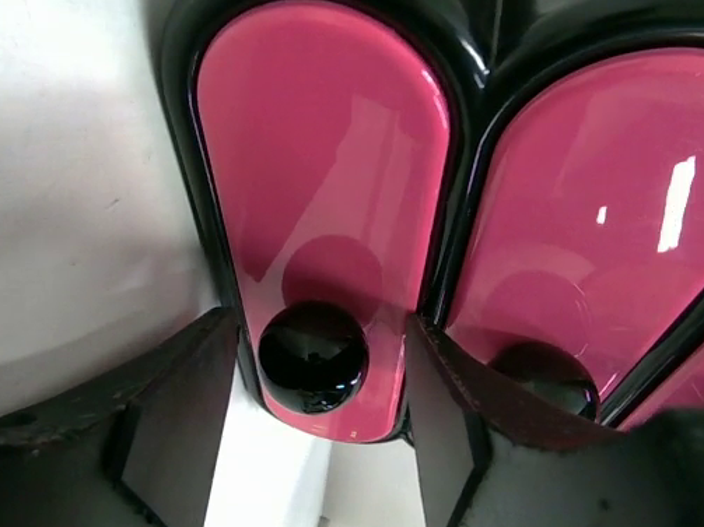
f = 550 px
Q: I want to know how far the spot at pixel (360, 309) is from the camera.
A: Approx. 13.7 centimeters
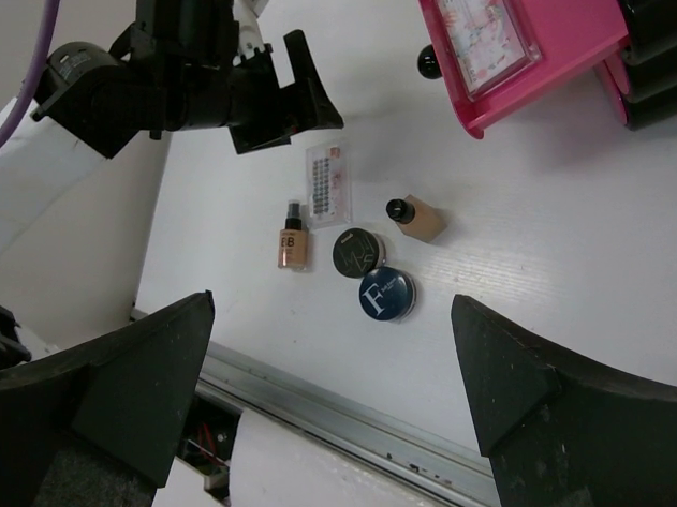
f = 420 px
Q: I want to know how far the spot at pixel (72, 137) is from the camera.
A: Approx. 31.1 centimeters
